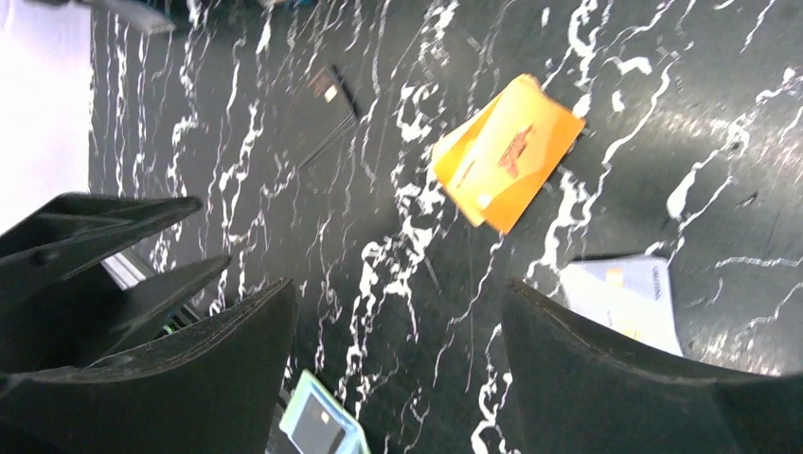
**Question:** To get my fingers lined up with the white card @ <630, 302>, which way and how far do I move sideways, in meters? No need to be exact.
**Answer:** 0.14 meters right.

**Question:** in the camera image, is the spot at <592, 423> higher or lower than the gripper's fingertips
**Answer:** The spot at <592, 423> is lower in the camera image.

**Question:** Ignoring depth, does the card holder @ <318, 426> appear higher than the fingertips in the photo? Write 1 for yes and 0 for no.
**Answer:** 0.

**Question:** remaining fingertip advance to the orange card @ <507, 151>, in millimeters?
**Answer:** I'd say 128 millimeters.

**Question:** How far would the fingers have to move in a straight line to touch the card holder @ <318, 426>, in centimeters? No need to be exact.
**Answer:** Around 33 centimeters, I'd say.

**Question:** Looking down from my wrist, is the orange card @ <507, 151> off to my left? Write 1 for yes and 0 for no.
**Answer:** 0

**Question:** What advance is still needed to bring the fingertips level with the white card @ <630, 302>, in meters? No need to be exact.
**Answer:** About 0.04 meters, forward only.

